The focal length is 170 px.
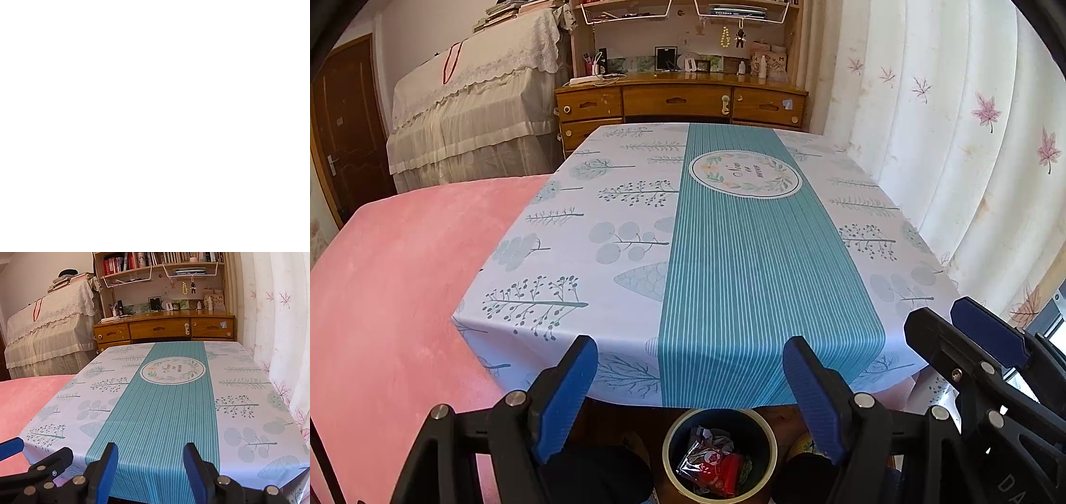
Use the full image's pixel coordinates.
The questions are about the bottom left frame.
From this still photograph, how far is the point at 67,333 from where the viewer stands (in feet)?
4.637

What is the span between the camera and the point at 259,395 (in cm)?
37.2

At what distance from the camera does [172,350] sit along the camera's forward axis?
71.4cm

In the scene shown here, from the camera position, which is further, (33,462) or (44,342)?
(44,342)

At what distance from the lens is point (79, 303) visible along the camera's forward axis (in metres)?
1.416

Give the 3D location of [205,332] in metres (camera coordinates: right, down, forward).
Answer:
(0.389, -0.356, 1.271)

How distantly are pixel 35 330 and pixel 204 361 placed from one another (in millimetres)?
1874

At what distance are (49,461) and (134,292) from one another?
187.4 centimetres

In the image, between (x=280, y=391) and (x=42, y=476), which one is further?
(x=280, y=391)

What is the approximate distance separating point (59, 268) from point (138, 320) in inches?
58.23

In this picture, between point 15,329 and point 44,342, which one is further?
point 15,329

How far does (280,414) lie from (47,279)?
2.640 meters

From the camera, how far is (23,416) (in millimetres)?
646

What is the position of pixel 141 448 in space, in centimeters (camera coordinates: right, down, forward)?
(-2.2, 12.1, 27.8)

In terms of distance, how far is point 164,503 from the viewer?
0.948 ft

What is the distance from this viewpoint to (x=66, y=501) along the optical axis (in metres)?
0.055

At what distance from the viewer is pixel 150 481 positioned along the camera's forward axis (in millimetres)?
252
